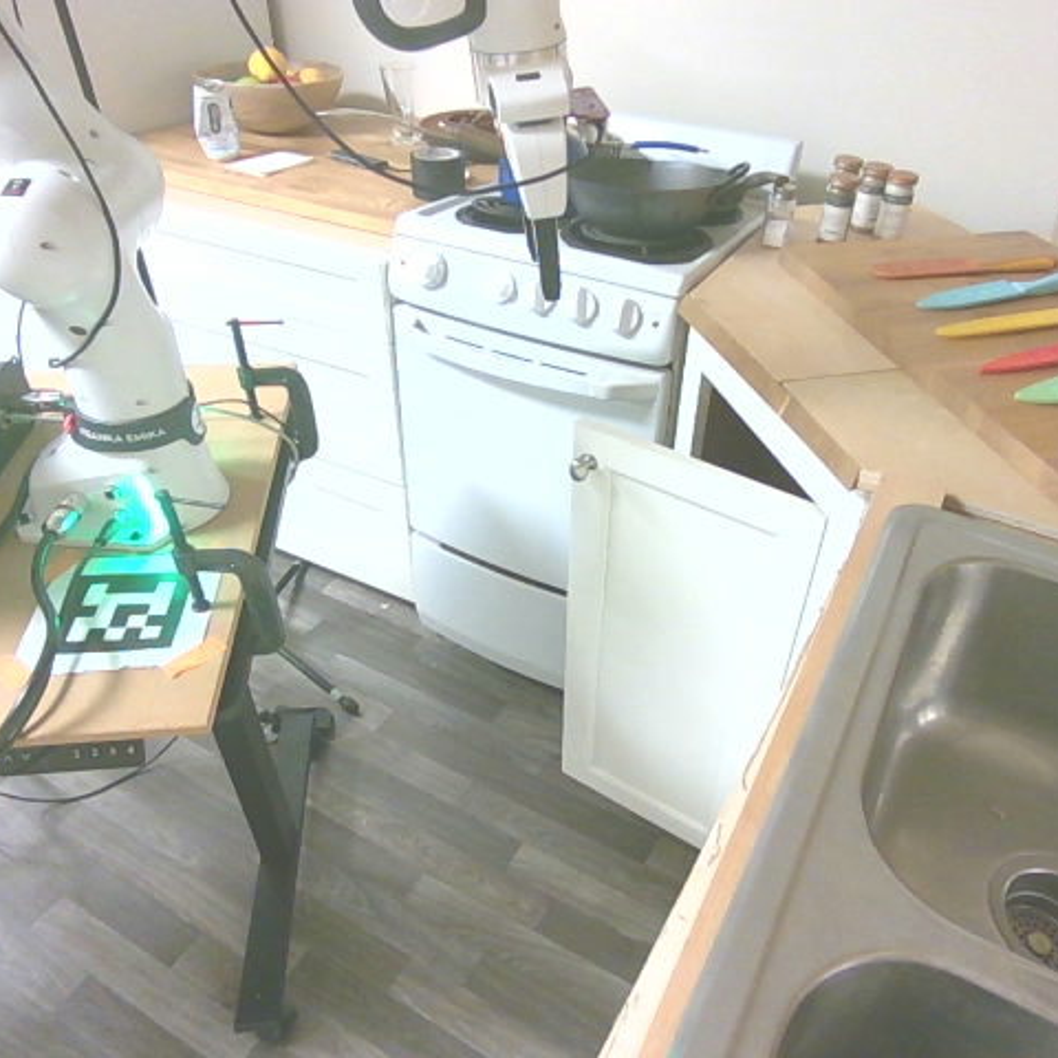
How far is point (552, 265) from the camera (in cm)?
85.8
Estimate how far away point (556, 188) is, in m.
0.765
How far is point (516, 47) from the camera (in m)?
0.742
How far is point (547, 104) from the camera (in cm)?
73.3
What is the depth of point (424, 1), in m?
0.701
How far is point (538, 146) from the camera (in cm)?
74.6
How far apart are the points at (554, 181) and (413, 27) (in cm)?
16.4
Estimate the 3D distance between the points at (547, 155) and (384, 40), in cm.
16.3
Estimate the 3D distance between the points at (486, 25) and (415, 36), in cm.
6.1
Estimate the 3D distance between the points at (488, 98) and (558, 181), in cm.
9.9
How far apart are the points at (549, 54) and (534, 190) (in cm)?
11.7
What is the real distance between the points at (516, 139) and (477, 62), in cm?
9.0
